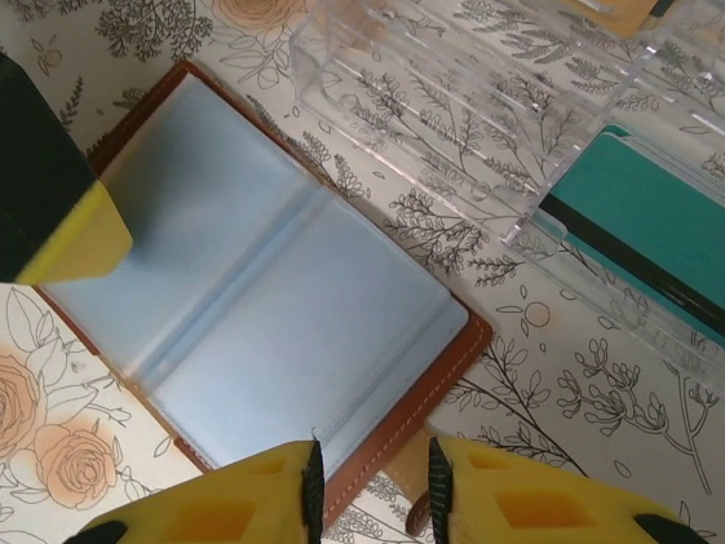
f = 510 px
farther target (pixel (57, 186), pixel (464, 380)):
pixel (464, 380)
pixel (255, 234) depth (m):
0.181
pixel (194, 102) distance to camera (m):
0.198
